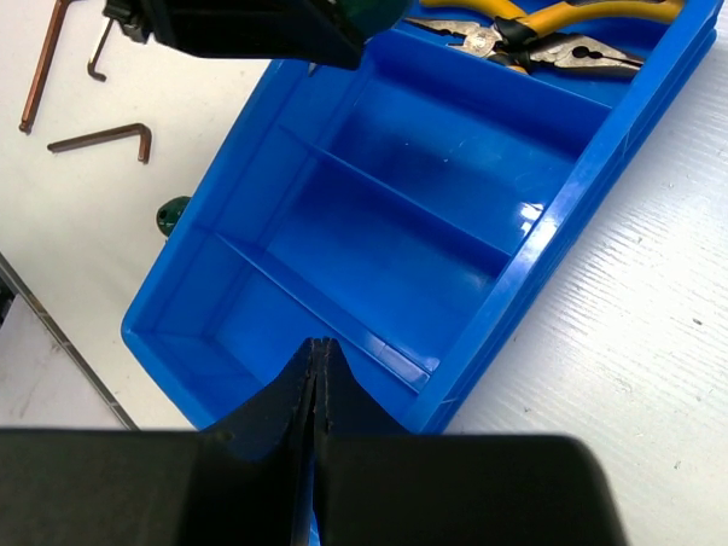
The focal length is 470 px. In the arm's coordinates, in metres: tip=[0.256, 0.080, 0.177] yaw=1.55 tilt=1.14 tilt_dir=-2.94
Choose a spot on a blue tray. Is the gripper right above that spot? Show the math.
Blue tray: pixel (356, 220)
Spot straight below the gripper: (445, 371)
Gap right in the image ~ -0.059 m
Gap up in the image ~ 0.106 m
Image right, in the arm's axes = (cos(yaw), sin(yaw)) = (cos(1.55), sin(1.55)) = (0.021, 1.000)
Image up, in the arm's axes = (-sin(yaw), cos(yaw)) = (-1.000, 0.021)
Move = gap right * image right + gap up * image up = -0.059 * (0.021, 1.000) + 0.106 * (-1.000, 0.021) = (-0.107, -0.057) m
Target = tip + move = (0.256, 0.080) + (-0.107, -0.057) = (0.149, 0.023) m
Distance to move = sqrt((-0.107)**2 + (-0.057)**2) = 0.121 m
Lined up (within 0.02 m)? 0.121 >= 0.02, so no
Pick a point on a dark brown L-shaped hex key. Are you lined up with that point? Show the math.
Dark brown L-shaped hex key: pixel (133, 129)
Spot straight below the gripper: (445, 371)
Gap right in the image ~ -0.300 m
Gap up in the image ~ 0.239 m
Image right, in the arm's axes = (cos(yaw), sin(yaw)) = (cos(1.55), sin(1.55)) = (0.021, 1.000)
Image up, in the arm's axes = (-sin(yaw), cos(yaw)) = (-1.000, 0.021)
Move = gap right * image right + gap up * image up = -0.300 * (0.021, 1.000) + 0.239 * (-1.000, 0.021) = (-0.245, -0.295) m
Target = tip + move = (0.256, 0.080) + (-0.245, -0.295) = (0.011, -0.215) m
Distance to move = sqrt((-0.245)**2 + (-0.295)**2) = 0.383 m
Lined up (within 0.02 m)? 0.383 >= 0.02, so no
